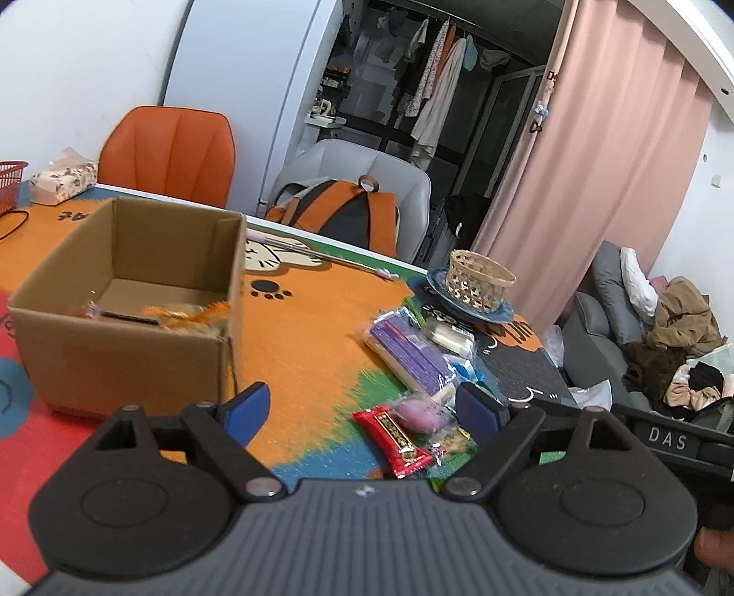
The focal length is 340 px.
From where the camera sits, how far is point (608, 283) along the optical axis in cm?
167.8

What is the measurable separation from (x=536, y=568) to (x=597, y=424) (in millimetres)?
60

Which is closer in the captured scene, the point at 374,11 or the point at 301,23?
the point at 301,23

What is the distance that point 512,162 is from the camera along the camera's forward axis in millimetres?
1480

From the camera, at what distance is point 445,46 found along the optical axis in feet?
6.275

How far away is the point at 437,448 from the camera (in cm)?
25.0

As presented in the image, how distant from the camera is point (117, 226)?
0.913 ft

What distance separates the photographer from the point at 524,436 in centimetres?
7.6

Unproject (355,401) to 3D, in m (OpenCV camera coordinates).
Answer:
(-0.008, 0.086, 0.298)

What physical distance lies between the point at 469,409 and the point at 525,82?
2910 mm

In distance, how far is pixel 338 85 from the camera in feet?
8.458

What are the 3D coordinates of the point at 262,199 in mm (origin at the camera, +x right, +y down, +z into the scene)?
(-359, -377, 1135)

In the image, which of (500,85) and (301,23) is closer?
(301,23)

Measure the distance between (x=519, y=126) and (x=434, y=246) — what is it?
126.2cm

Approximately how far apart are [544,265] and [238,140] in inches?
64.65

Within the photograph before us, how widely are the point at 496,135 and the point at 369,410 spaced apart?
2.920 m

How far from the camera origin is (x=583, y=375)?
5.213 ft

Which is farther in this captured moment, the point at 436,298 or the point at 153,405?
the point at 436,298

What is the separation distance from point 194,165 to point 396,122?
244.0 centimetres

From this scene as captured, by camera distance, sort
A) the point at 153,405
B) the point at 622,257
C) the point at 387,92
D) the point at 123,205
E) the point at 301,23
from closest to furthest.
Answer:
the point at 153,405
the point at 123,205
the point at 301,23
the point at 622,257
the point at 387,92

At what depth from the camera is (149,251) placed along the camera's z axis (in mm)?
305

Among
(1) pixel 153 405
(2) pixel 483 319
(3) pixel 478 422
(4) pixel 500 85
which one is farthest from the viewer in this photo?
(4) pixel 500 85

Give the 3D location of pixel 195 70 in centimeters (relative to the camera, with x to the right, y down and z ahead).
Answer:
(-58.3, -81.1, 86.5)
